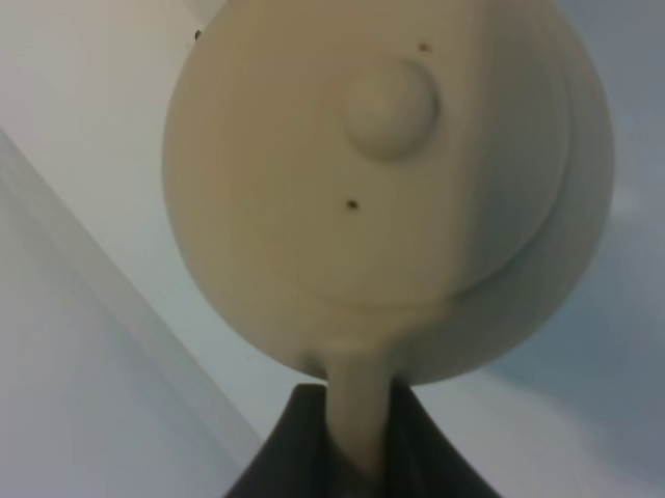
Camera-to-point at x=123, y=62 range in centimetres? 29.7
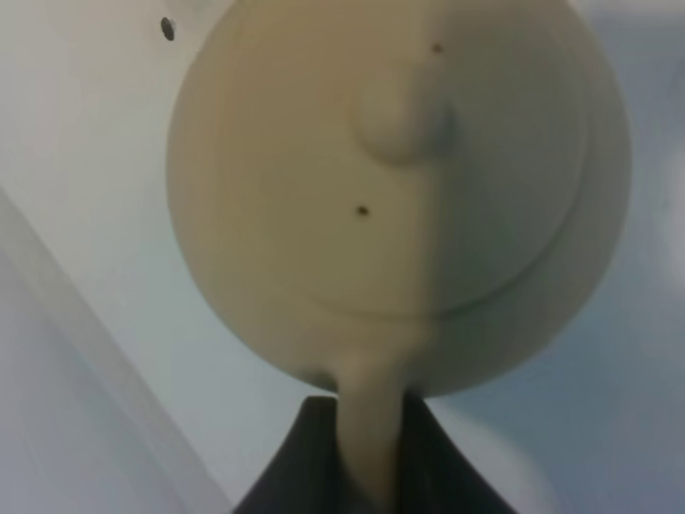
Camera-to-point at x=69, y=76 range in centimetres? 30.7
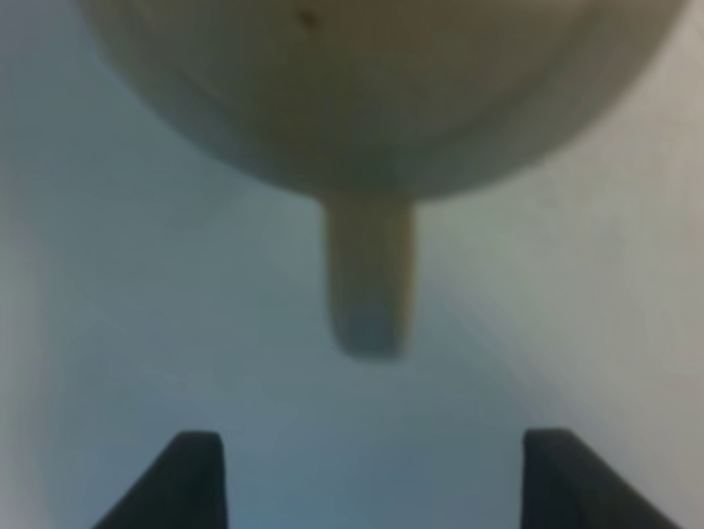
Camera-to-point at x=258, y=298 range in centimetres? 22.2
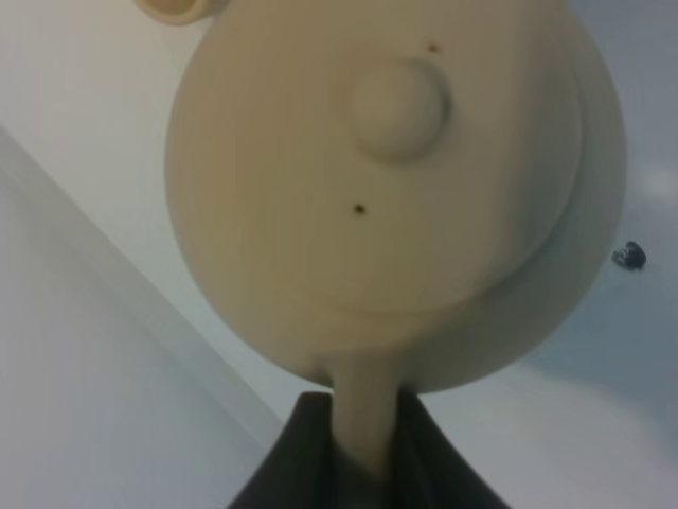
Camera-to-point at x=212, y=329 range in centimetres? 38.0
